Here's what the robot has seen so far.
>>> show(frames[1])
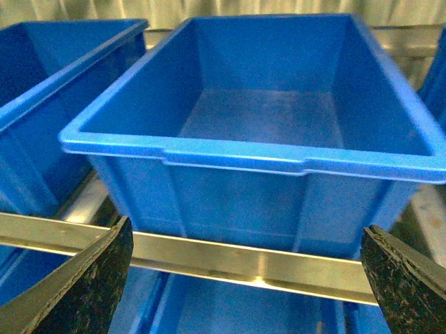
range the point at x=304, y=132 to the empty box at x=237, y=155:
14.3 inches
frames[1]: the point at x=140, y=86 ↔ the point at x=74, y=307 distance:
14.7 inches
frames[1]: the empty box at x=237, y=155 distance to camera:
8.9 inches
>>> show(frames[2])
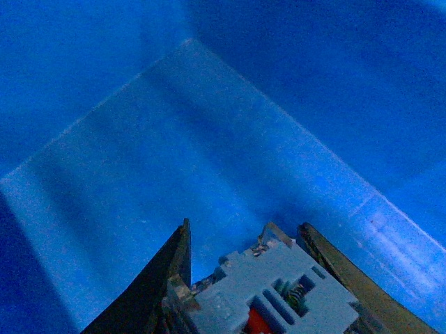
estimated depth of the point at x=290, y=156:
10.5 inches
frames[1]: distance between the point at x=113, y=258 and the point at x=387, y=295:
3.3 inches
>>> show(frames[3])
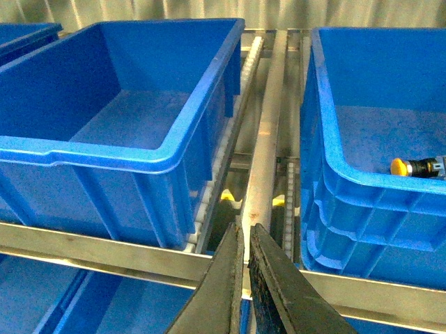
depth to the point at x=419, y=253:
10.1 inches
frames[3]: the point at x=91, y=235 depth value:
14.5 inches
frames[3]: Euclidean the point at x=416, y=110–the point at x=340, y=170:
20.4 inches
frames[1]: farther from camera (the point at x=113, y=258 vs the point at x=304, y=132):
the point at x=304, y=132
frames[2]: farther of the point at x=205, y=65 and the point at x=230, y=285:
the point at x=205, y=65
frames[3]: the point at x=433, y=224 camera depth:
9.1 inches
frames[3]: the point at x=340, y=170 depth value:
8.7 inches
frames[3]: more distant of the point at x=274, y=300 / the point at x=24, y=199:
the point at x=24, y=199
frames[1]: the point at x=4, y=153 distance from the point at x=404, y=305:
16.0 inches
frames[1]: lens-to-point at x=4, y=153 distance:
13.0 inches
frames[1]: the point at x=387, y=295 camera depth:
3.2 inches
